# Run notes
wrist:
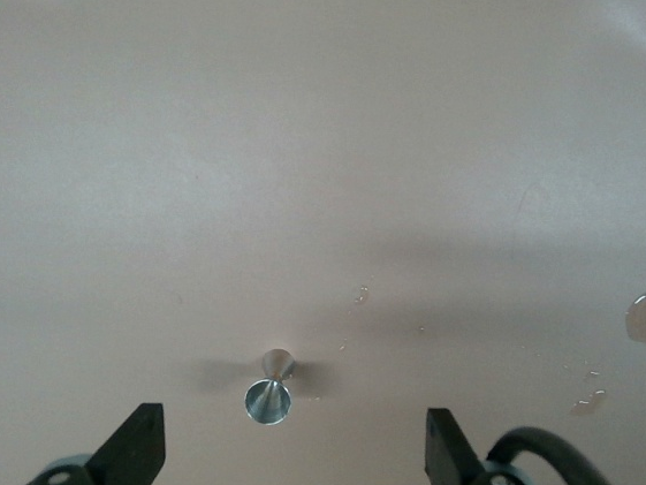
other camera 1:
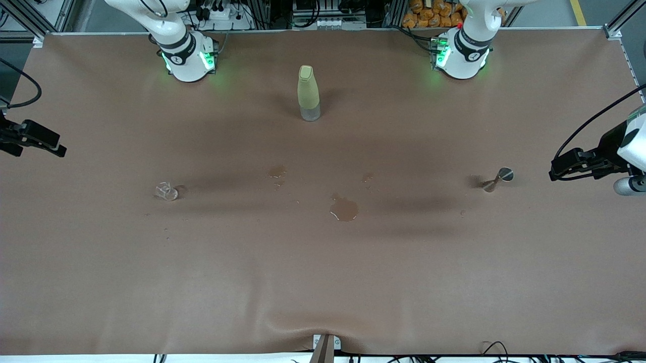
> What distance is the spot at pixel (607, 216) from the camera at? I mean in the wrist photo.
55.9 cm
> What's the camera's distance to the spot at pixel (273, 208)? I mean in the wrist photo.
55.1 cm
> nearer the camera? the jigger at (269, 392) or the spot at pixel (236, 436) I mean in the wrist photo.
the jigger at (269, 392)
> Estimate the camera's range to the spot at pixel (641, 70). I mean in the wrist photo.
54.9 cm
